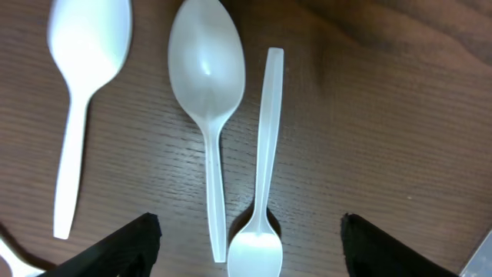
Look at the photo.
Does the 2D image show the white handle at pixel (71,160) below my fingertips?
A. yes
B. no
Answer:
B. no
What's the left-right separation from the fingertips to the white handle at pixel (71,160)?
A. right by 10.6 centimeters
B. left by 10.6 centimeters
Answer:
B. left by 10.6 centimeters
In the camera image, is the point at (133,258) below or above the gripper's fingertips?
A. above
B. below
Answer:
B. below
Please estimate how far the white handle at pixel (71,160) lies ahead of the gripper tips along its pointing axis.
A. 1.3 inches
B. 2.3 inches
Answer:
B. 2.3 inches
